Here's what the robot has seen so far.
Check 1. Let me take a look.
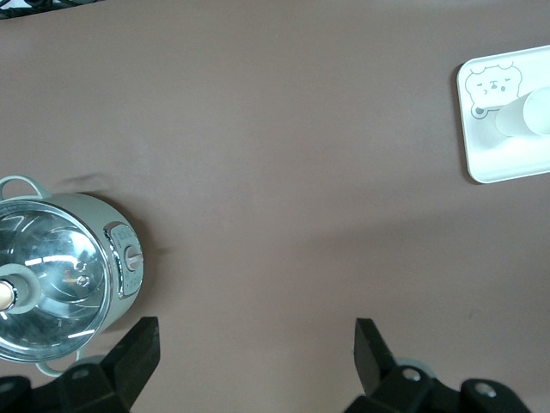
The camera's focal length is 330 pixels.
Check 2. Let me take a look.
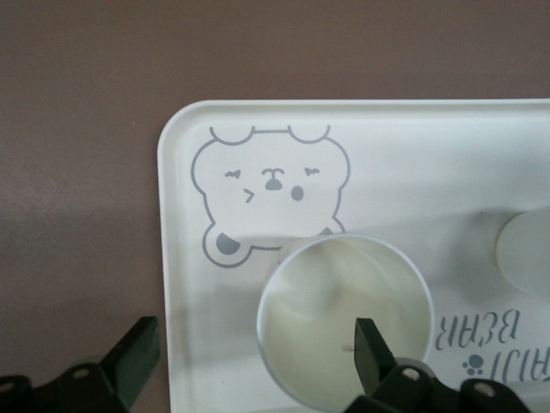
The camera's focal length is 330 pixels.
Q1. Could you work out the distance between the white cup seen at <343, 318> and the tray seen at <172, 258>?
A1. Around 11.4cm

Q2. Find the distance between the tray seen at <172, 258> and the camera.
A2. Around 20.7cm

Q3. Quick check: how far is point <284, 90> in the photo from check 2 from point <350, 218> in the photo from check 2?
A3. Around 9.6cm

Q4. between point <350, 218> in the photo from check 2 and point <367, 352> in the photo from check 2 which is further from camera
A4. Point <350, 218> in the photo from check 2

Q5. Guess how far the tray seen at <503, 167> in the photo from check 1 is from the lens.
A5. Around 60.6cm

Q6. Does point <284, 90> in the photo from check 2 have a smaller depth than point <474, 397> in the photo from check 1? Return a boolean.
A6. False

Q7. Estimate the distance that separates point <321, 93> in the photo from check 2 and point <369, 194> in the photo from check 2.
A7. Around 7.4cm

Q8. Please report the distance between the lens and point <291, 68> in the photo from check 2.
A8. Around 21.9cm

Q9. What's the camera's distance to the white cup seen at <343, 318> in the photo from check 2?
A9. Around 21.2cm

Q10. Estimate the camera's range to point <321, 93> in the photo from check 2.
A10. Around 22.2cm

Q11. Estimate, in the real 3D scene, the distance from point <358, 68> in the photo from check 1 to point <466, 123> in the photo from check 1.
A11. Around 21.8cm

